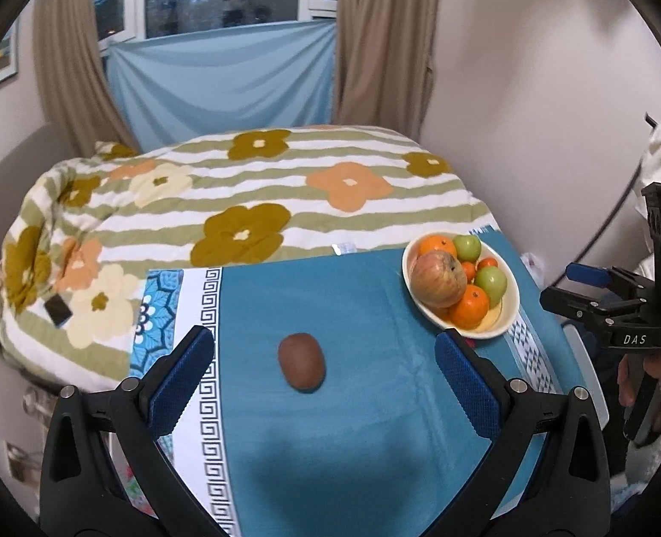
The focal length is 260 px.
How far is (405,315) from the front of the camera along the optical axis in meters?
0.342

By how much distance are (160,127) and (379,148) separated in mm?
1231

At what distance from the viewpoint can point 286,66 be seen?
43.43 inches

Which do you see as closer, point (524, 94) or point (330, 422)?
point (330, 422)

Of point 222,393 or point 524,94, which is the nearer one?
point 222,393

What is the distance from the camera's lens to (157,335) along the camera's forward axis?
0.286 m

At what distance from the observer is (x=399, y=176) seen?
3.040 ft

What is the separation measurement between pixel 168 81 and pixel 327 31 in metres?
0.907

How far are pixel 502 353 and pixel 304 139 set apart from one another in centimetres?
105.8

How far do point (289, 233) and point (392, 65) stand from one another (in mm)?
1198

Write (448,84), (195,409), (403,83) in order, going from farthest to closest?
(403,83) → (448,84) → (195,409)

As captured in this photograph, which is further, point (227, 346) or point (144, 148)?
point (144, 148)

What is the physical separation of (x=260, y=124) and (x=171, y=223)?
94.0 centimetres

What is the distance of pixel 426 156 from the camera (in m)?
1.041

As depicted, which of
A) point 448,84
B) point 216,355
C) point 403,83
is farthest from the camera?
point 403,83

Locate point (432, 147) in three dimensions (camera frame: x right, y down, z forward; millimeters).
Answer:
(575, -669, 1283)

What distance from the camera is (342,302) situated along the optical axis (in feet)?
1.154

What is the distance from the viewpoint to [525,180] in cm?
75.5

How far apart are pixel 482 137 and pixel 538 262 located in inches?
23.03

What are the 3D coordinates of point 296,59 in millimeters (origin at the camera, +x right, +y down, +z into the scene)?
(-178, -1127, 1081)

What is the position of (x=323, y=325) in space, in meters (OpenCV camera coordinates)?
(-0.009, 0.072, 0.328)

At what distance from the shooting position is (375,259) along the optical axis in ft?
1.339

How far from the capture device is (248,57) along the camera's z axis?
1.000 metres
